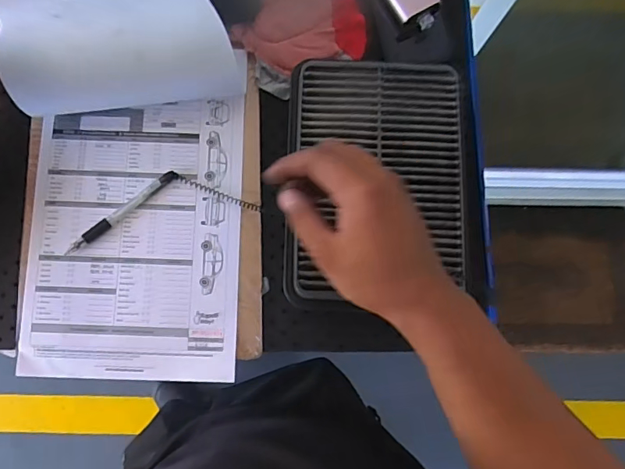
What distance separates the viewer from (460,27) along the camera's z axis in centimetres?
56.4

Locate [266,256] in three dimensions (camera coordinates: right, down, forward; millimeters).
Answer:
(-48, 23, 471)

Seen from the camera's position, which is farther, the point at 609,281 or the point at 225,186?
the point at 609,281

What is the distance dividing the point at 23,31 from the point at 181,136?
168mm

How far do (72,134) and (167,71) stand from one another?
0.390 feet

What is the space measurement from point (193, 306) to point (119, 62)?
0.810 ft

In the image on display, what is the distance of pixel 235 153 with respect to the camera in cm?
49.1

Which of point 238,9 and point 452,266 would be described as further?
point 238,9

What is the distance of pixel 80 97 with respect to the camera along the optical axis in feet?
1.488

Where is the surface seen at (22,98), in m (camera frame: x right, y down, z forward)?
(-0.273, -0.128, 0.424)

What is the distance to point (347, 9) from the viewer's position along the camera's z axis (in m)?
0.539

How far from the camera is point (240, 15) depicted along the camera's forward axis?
20.22 inches

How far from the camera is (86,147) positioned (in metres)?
0.472

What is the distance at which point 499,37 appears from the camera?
182.6cm

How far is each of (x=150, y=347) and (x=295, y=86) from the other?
11.43 inches

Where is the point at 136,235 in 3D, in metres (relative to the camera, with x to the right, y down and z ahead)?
(-0.178, 0.001, 0.458)

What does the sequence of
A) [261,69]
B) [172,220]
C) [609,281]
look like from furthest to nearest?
[609,281] → [261,69] → [172,220]

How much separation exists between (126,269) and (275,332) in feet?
0.529

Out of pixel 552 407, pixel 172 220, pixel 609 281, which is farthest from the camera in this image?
pixel 609 281

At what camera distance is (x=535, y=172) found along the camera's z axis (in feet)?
6.169

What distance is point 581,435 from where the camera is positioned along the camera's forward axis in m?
0.320

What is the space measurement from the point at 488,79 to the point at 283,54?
1.564 metres

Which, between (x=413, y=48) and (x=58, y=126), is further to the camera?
(x=413, y=48)
